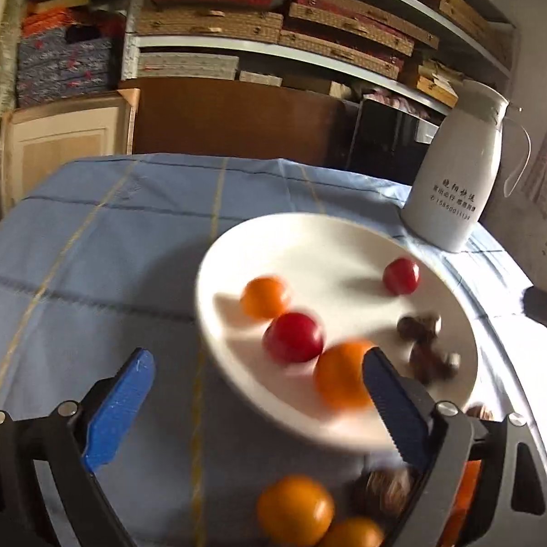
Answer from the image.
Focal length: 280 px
Query: what is distance of the red plum at <293, 337> to the camera
(Unit: centimetres)
Result: 16.7 cm
Query: what is distance of the large orange at <341, 375> to the camera
(Unit: centimetres)
Result: 14.2 cm
Query: what is distance of the brown chestnut at <384, 493> to the camera
(Unit: centimetres)
Result: 11.0 cm
Query: what is distance of the white plate at <307, 240> to the camera
(Unit: centimetres)
Result: 30.1 cm
Query: what is distance of the shelves at <261, 49> to the camera
(Unit: centimetres)
Result: 79.1 cm
Query: what is distance of the counter at <79, 295> to the camera
(Unit: centimetres)
Result: 20.7 cm
